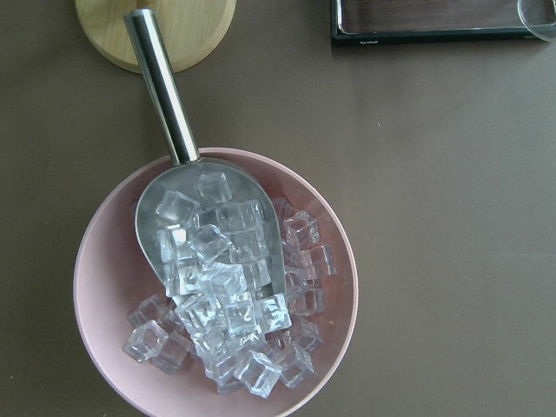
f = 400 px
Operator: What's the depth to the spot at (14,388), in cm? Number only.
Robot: 38.1
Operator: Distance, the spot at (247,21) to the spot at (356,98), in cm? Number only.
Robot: 12.5
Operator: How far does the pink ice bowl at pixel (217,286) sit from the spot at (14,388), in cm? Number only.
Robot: 26.5
